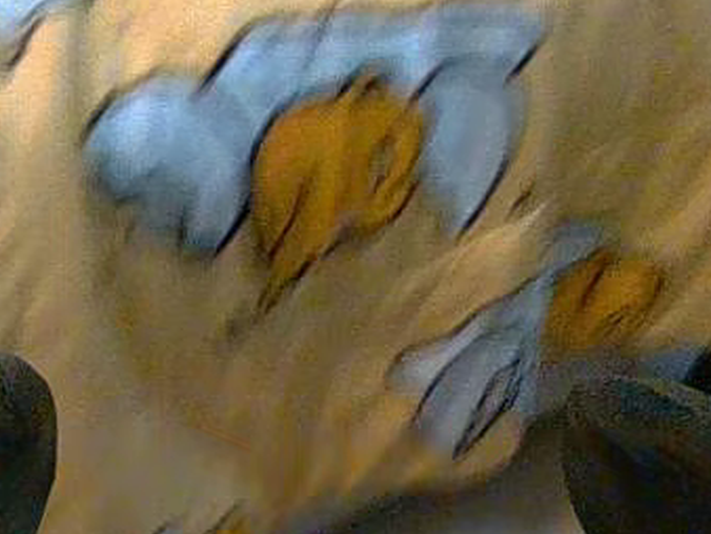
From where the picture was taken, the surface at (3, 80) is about 42.9 cm away.
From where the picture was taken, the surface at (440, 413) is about 66.8 cm away.
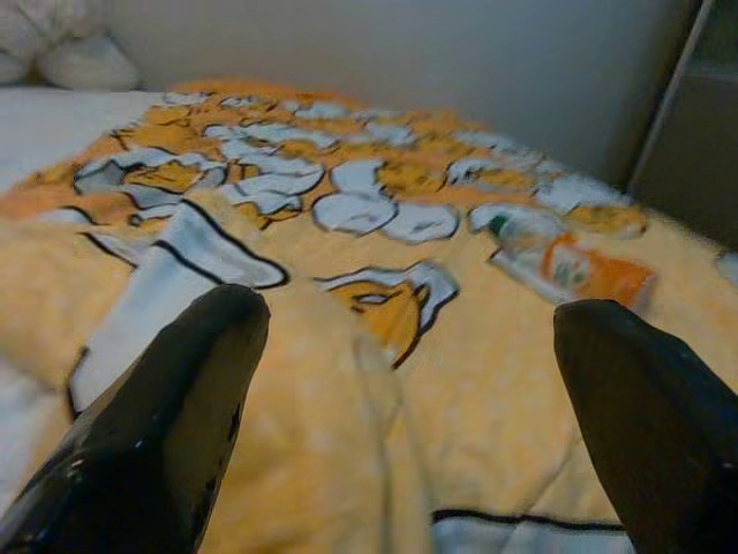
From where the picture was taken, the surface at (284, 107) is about 105.3 cm away.
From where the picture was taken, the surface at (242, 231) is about 34.3 cm away.
